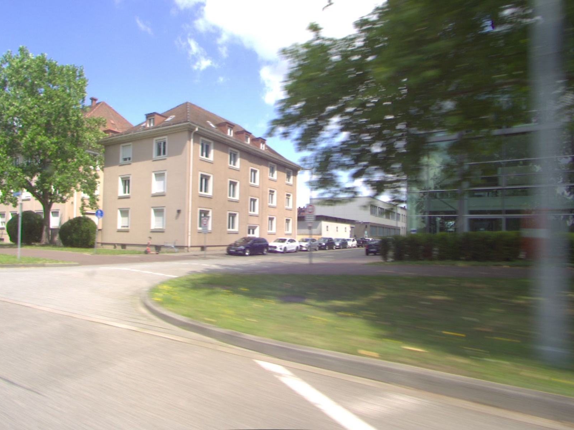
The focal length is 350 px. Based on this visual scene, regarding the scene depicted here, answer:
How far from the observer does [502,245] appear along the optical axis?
16.8 metres

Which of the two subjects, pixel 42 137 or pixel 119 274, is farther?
pixel 42 137

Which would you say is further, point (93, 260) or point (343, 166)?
point (93, 260)

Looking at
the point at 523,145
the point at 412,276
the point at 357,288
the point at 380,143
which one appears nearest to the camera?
the point at 357,288

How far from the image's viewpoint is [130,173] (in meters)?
32.0

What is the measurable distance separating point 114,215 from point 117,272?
2178 cm

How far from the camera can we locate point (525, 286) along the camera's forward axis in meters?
8.99

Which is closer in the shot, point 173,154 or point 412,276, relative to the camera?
point 412,276

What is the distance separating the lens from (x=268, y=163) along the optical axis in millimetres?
39896

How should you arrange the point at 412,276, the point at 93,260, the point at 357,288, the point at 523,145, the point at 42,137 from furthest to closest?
the point at 523,145, the point at 42,137, the point at 93,260, the point at 412,276, the point at 357,288

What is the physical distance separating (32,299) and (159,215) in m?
23.6

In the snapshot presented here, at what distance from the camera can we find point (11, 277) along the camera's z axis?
10641mm

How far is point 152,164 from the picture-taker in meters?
30.6

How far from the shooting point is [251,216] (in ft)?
121

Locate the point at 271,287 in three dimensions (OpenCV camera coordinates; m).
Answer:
(-0.41, 1.82, 9.10)

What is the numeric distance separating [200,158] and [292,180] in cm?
1717

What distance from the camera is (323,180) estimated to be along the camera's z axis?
343 inches

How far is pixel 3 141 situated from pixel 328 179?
28346 mm

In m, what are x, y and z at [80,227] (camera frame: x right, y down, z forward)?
(-19.39, 1.09, 31.96)

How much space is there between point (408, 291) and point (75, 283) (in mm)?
9162

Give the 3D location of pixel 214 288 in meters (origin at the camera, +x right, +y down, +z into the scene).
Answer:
(-1.84, 1.79, 8.78)

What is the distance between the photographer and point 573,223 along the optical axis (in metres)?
37.0

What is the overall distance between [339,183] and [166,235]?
23.9 meters
